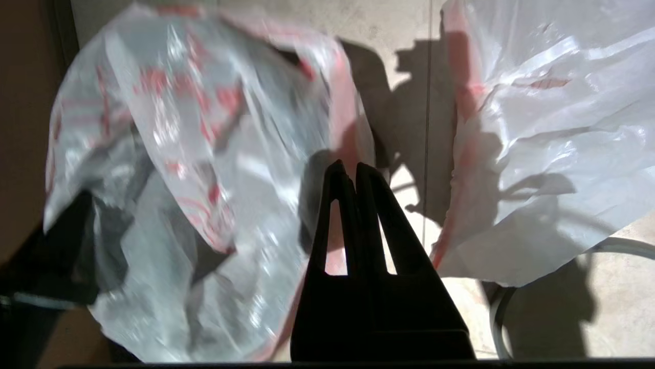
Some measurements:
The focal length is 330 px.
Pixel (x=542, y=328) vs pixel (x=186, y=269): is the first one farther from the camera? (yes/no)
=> yes
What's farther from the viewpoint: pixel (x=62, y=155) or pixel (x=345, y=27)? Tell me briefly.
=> Pixel (x=345, y=27) is the farther one.
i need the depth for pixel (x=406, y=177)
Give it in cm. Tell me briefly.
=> The depth is 44.9 cm.
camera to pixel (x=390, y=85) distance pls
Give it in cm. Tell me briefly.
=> Roughly 41.9 cm from the viewpoint.
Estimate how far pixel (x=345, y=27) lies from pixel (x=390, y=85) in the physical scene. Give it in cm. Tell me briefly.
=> Roughly 9.2 cm in a straight line.
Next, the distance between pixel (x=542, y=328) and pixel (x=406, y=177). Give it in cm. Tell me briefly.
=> The distance is about 27.2 cm.
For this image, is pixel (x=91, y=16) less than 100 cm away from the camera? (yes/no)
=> yes
